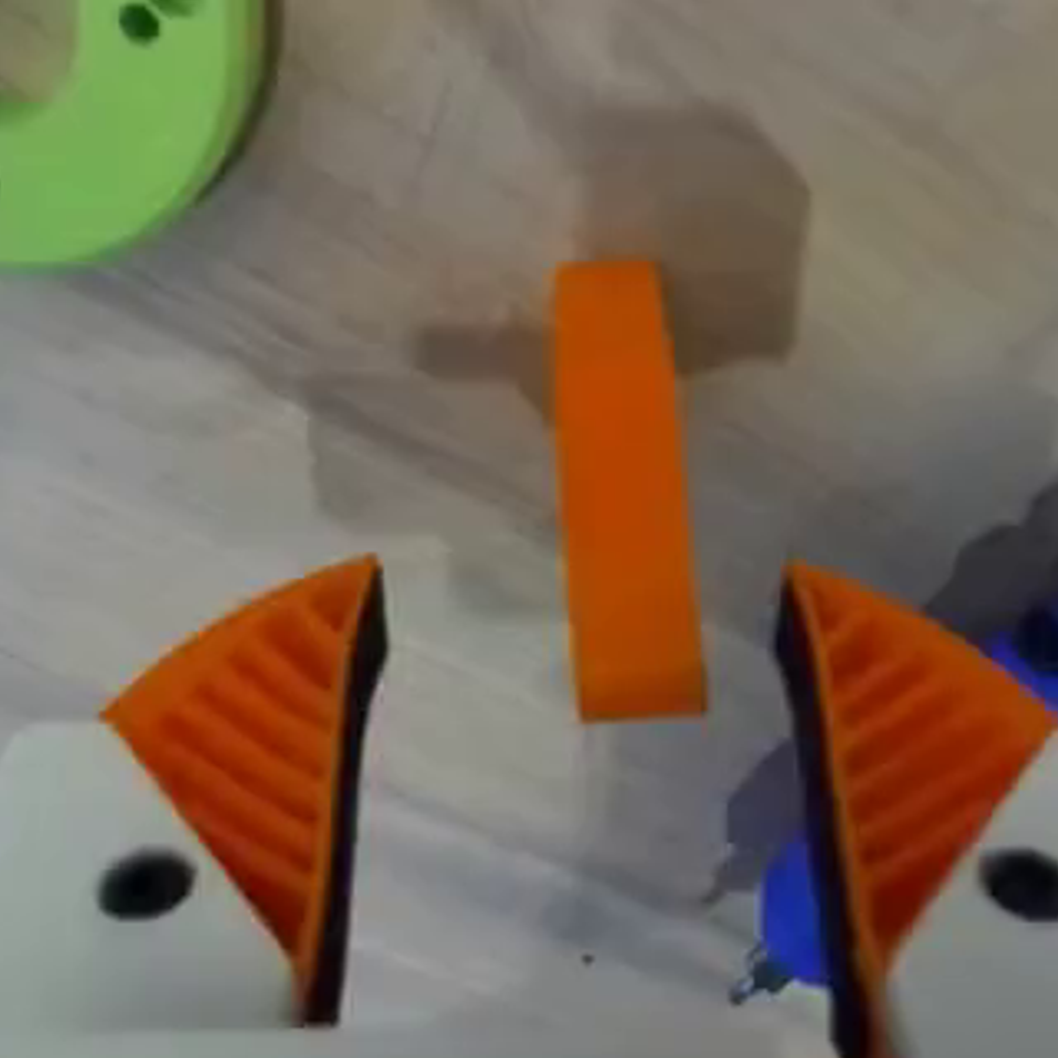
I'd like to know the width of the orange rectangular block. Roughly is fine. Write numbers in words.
Twenty millimetres.
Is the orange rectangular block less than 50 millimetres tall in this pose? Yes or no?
No.
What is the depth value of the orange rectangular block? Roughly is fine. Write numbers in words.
One hundred eighty-five millimetres.
